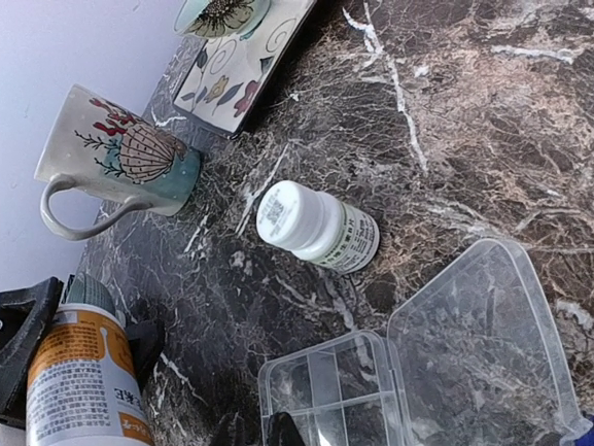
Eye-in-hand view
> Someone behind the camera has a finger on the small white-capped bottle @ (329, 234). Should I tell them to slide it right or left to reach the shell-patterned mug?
left
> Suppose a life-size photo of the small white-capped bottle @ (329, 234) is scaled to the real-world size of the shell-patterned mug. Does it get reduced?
no
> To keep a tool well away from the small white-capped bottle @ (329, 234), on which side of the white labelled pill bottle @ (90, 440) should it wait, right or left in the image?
left
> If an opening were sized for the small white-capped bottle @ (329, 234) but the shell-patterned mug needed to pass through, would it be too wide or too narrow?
too narrow
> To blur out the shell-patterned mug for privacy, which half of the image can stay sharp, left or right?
right
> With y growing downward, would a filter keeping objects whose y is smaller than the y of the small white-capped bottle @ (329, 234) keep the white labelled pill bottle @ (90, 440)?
no
